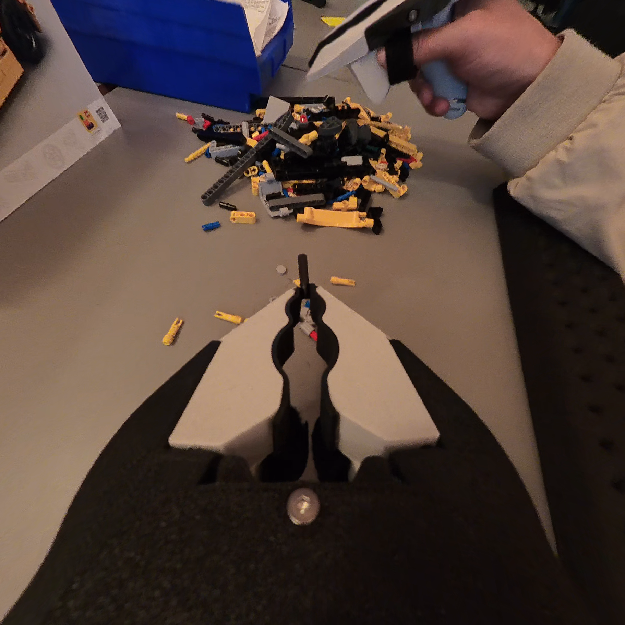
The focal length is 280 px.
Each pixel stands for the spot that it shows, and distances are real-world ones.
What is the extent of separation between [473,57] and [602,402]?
0.278 m

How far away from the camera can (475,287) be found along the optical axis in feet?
0.829

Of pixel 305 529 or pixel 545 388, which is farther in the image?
pixel 545 388

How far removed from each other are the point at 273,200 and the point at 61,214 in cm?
18.5

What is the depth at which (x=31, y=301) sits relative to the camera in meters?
0.194

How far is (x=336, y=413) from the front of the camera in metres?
0.071

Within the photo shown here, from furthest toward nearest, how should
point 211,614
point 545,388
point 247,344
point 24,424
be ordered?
point 545,388, point 24,424, point 247,344, point 211,614

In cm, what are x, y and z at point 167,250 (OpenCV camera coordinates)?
(-12.3, -5.2, 23.3)

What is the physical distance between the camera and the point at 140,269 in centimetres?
21.9

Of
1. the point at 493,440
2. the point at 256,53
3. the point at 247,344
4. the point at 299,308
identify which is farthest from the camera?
the point at 256,53

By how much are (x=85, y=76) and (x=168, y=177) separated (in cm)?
12.7

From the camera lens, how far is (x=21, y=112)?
230 millimetres

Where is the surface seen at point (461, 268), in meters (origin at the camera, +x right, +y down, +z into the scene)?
(0.141, -0.041, 0.263)

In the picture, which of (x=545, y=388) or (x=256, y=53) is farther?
(x=256, y=53)

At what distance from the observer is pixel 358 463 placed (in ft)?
0.237

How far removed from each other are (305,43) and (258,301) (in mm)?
612

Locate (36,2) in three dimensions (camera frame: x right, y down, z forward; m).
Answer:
(-0.231, -0.259, 0.231)

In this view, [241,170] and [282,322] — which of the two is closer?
[282,322]

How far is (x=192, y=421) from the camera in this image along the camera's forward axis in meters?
0.068

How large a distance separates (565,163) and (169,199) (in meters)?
0.356

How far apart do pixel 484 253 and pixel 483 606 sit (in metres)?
0.299

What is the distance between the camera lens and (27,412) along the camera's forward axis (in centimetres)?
15.7

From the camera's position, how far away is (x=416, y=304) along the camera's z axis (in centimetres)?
23.4
